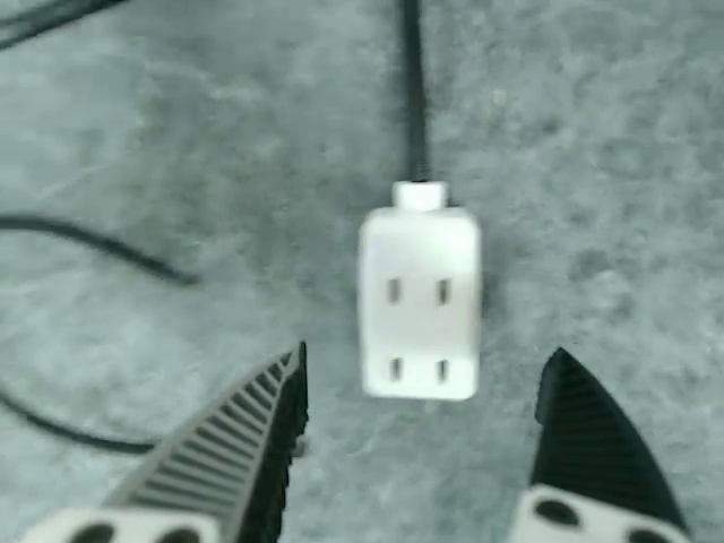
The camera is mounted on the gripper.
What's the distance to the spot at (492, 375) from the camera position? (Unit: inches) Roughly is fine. ~6in
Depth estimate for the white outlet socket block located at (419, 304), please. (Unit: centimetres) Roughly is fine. ~14cm
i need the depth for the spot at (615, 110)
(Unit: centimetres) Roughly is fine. ~13cm
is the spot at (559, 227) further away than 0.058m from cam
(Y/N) Y
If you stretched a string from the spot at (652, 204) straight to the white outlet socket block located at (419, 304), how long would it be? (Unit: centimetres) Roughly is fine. ~7cm
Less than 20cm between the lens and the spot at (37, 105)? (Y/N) Y
